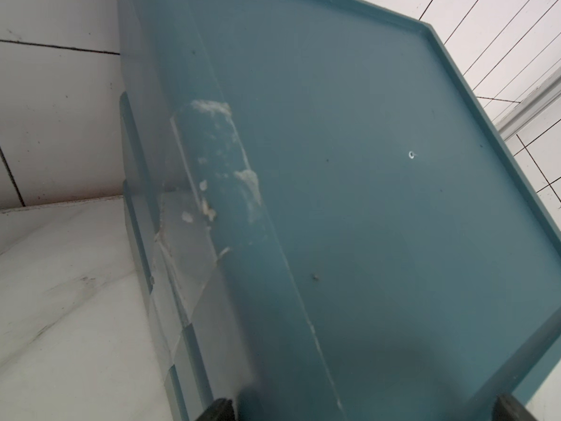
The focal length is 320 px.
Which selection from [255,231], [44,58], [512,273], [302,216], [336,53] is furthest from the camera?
[44,58]

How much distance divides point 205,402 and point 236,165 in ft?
0.28

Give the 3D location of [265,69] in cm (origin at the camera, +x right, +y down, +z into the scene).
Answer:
(-0.4, -5.1, 13.0)

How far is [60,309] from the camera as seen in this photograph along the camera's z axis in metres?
0.27

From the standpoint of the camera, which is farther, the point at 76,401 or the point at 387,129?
the point at 76,401

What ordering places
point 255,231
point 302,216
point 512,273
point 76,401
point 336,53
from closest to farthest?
point 255,231, point 302,216, point 512,273, point 336,53, point 76,401

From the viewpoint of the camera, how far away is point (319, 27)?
6.31 inches

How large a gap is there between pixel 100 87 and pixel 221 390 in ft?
0.69

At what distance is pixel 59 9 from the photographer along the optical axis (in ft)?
0.65

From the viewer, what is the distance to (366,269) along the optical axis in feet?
0.34

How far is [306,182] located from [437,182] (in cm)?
7.1

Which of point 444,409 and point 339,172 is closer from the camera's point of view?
point 444,409

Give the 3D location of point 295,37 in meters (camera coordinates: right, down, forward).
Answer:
(0.008, -0.072, 0.147)

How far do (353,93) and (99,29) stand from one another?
0.15 meters

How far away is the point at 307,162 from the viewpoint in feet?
0.38

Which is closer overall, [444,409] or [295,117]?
[444,409]

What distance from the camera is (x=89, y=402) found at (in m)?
0.24

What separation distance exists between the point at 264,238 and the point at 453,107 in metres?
0.16

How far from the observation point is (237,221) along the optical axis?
8.5cm

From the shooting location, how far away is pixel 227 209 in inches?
3.41

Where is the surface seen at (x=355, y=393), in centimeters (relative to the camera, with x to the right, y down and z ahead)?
(2.1, 4.8, 8.4)

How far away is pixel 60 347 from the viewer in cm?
25.5

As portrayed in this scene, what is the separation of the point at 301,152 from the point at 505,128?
58.9 cm
